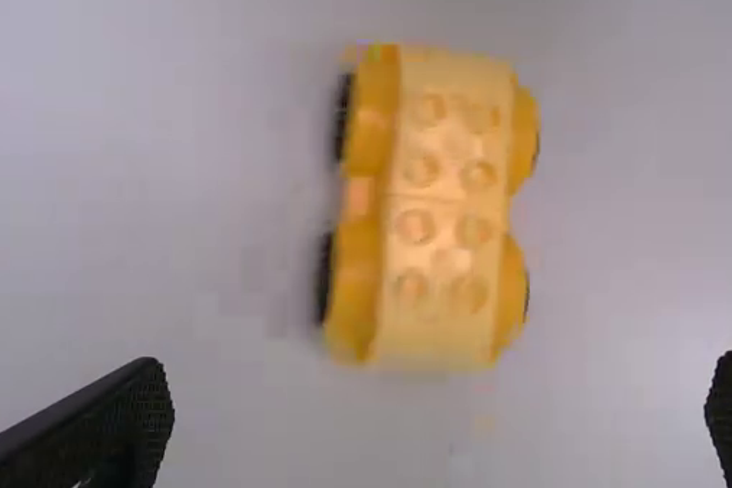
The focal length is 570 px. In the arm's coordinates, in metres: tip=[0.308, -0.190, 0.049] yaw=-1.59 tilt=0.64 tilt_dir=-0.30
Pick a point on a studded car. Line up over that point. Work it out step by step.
Studded car: pixel (441, 207)
Spot straight below the gripper: (402, 348)
Offset right in the picture ≈ 0.009 m
Offset up in the picture ≈ 0.036 m
Picture right, in the arm's axes = (cos(yaw), sin(yaw)) = (cos(-1.59), sin(-1.59)) = (-0.019, -1.000)
Picture up, in the arm's axes = (-sin(yaw), cos(yaw)) = (1.000, -0.019)
Move = offset right × picture right + offset up × picture up = 0.009 × (-0.019, -1.000) + 0.036 × (1.000, -0.019) = (0.036, -0.010) m
Target = tip + move = (0.308, -0.190) + (0.036, -0.010) = (0.344, -0.200) m
Length of the move = √(0.036² + (-0.010)²) = 0.037 m
Lined up to begin with (within 0.02 m)? 0.037 ≥ 0.02, so no
